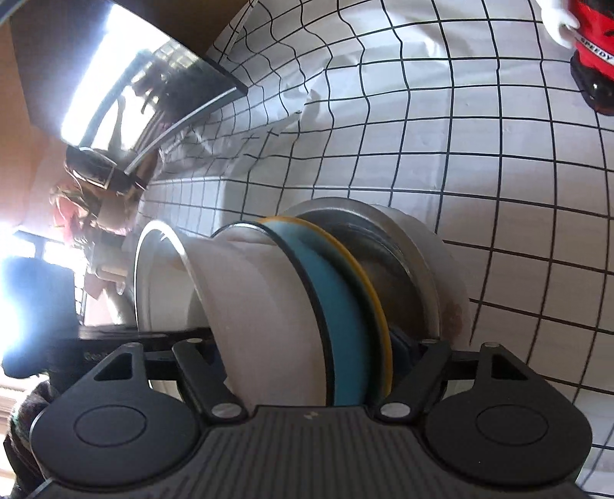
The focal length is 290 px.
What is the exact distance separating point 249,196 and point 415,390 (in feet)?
1.071

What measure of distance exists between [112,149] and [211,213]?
0.539m

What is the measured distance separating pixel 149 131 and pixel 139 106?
0.101 m

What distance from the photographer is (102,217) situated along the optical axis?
34.83 inches

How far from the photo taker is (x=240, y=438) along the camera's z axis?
1.86 inches

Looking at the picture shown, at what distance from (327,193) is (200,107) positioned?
0.235 meters

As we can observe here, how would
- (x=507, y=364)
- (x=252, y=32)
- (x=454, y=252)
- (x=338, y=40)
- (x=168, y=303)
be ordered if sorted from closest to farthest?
(x=507, y=364) → (x=168, y=303) → (x=454, y=252) → (x=338, y=40) → (x=252, y=32)

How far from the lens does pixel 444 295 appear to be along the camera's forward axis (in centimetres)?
13.7

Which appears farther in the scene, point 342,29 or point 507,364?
point 342,29

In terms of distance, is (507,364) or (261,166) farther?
(261,166)

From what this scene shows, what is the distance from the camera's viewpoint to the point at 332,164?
301mm

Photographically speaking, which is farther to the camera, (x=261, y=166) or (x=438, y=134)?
(x=261, y=166)

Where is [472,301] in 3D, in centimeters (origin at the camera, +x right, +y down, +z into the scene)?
(11.7, 3.0, 18.3)

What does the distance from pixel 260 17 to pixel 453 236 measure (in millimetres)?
340

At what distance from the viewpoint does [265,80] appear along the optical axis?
354mm

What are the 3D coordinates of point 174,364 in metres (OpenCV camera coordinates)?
(-0.043, 0.033, 0.078)

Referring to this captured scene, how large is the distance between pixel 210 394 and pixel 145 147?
69.6 cm

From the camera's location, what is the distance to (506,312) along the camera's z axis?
164 mm

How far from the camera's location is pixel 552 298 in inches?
5.60

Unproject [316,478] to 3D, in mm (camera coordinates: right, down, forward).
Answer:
(1, 37, 38)

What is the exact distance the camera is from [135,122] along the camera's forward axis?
0.439 metres

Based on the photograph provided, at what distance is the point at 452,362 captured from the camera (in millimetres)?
78

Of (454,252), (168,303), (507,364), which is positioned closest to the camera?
(507,364)
